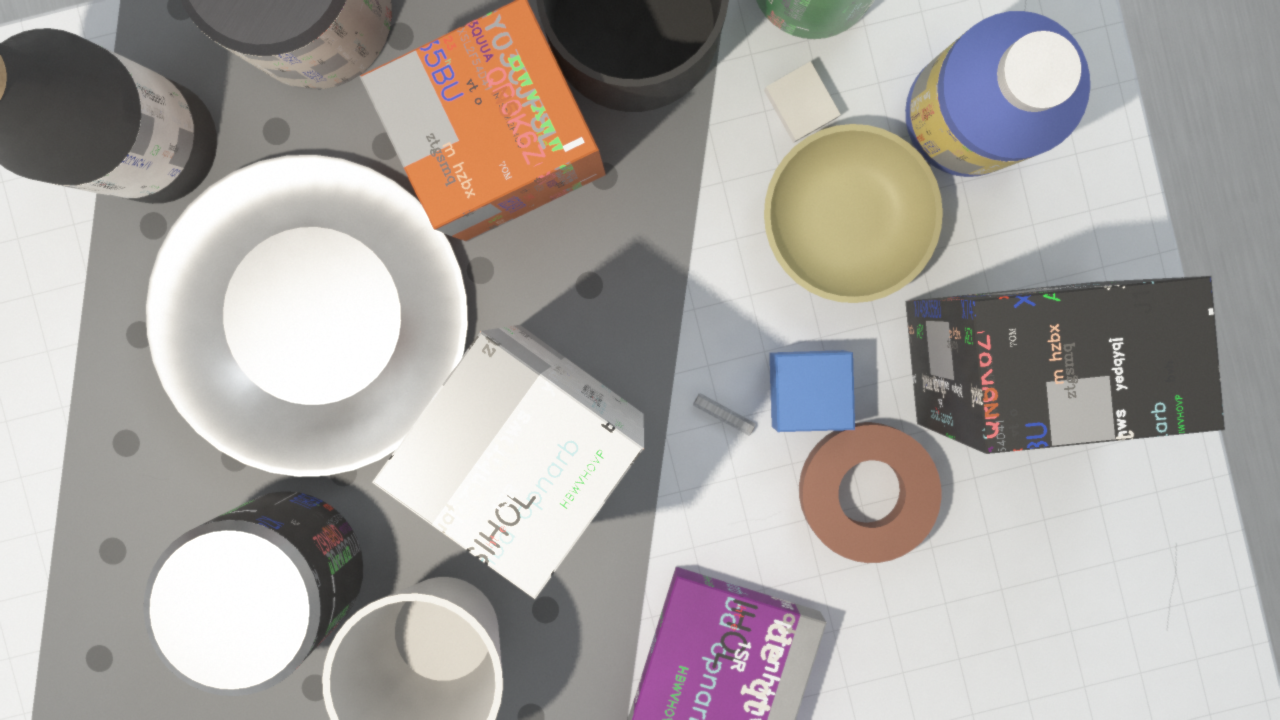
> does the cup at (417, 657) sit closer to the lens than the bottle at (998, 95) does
No.
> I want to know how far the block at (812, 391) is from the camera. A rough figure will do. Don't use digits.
Seventy-three centimetres.
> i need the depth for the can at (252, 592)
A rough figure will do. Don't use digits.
Sixty-five centimetres.
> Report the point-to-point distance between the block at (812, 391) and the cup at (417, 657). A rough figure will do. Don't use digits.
Twenty-three centimetres.
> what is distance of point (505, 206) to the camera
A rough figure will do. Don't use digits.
Sixty-eight centimetres.
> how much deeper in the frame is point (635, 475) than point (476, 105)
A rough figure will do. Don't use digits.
Thirteen centimetres.
